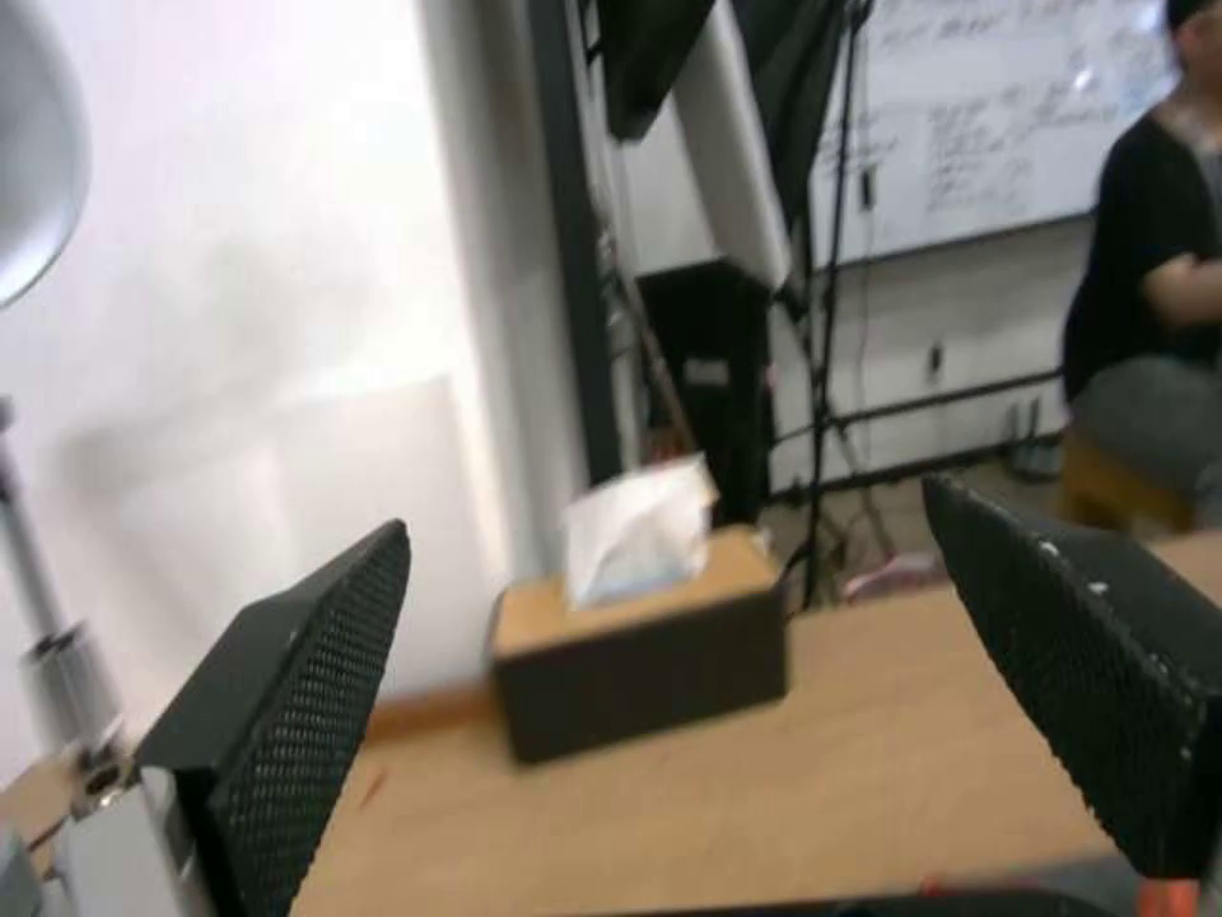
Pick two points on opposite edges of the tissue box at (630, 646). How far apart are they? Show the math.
Actual size ≈ 22.6 cm
Opposite edges: (493, 683), (784, 606)
Size in the image = √((784 - 493)² + (683 - 606)²) = 301 px
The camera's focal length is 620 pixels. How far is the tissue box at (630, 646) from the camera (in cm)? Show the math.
Distance = focal length · actual size / size in the image = 620 · 22.6 / 301 = 46.6 cm
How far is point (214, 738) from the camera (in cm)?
7.1
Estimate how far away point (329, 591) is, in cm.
9.4
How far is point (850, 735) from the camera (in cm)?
45.0
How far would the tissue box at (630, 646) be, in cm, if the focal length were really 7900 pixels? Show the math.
Distance = focal length · actual size / size in the image = 7900 · 22.6 / 301 = 593.2 cm
